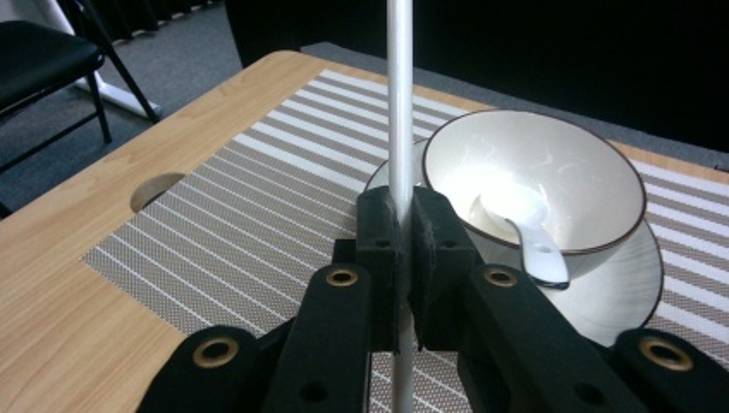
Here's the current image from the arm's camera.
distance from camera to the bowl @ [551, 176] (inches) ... 9.3
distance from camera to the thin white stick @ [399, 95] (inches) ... 3.9
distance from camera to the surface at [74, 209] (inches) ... 11.4
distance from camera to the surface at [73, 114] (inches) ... 56.0
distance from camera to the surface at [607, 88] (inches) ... 41.1
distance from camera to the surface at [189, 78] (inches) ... 63.3
